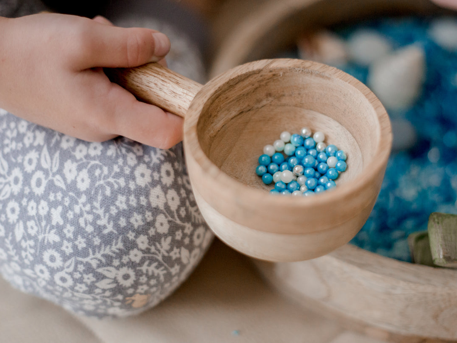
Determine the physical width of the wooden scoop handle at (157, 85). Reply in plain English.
Looks like 1.7 centimetres.
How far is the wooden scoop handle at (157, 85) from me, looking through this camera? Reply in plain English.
Around 27.4 centimetres.
